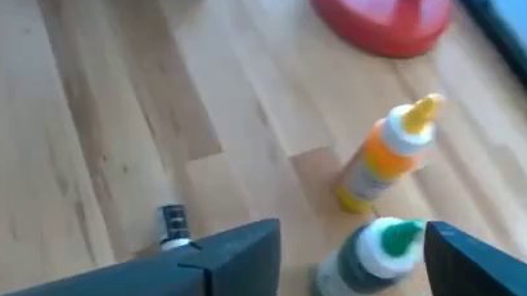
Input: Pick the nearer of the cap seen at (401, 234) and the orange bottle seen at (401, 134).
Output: The cap
